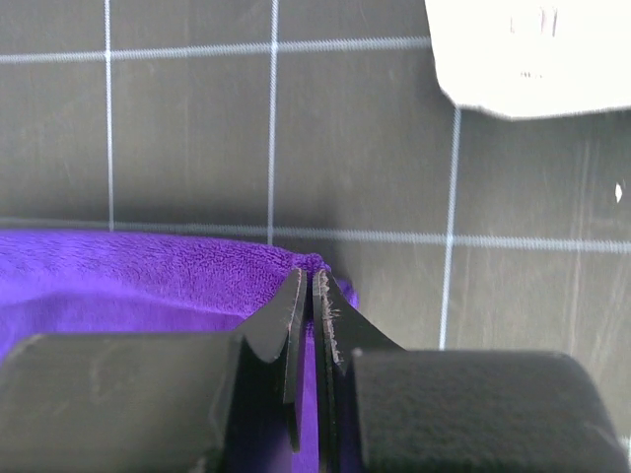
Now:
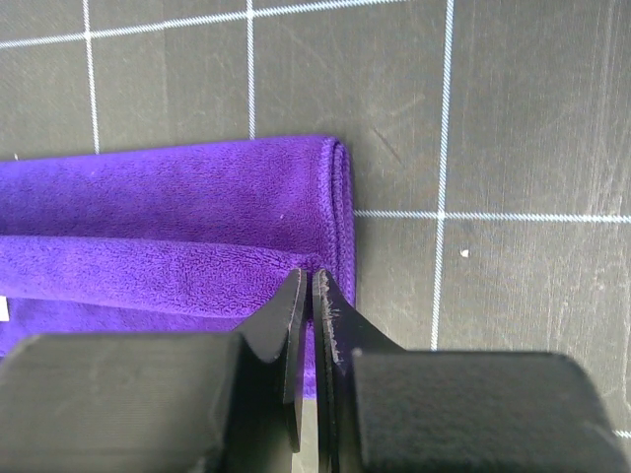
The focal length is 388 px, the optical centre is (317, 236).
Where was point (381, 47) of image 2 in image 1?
[388, 276]
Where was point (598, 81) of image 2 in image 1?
[568, 326]
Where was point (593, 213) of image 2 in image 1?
hidden
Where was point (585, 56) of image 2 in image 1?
[558, 305]
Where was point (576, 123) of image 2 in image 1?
hidden
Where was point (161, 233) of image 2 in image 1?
hidden
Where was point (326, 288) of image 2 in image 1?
on the gripper
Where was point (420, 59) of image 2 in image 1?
[422, 290]
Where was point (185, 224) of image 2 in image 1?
hidden
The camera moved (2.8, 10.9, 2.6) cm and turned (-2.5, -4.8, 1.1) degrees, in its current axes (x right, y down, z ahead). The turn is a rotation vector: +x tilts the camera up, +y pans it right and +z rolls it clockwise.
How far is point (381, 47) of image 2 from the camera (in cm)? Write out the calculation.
Same point in image 1: (388, 276)
Lens distortion: small
With the camera's turn undone = (388, 276) rotated by (2.5, 4.8, -1.1) degrees = (422, 258)
Shift in y = 258 - 47 = 211 px
Pixels from centre = 258 - 236 = 22 px
Depth = (focal length * move down - pixels from centre * move ahead) / shift = (388 * 10.9 - 22 * 2.6) / 211 = (4229.2 - 57.2) / 211 = 4172 / 211 = 19.8 cm
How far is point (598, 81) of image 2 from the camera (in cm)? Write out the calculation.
Same point in image 1: (568, 326)
Lens distortion: small
With the camera's turn undone = (568, 326) rotated by (2.5, 4.8, -1.1) degrees = (616, 308)
Shift in y = 308 - 81 = 227 px
Pixels from centre = 308 - 236 = 72 px
Depth = (focal length * move down - pixels from centre * move ahead) / shift = (388 * 10.9 - 72 * 2.6) / 227 = (4229.2 - 187.2) / 227 = 4042 / 227 = 17.8 cm
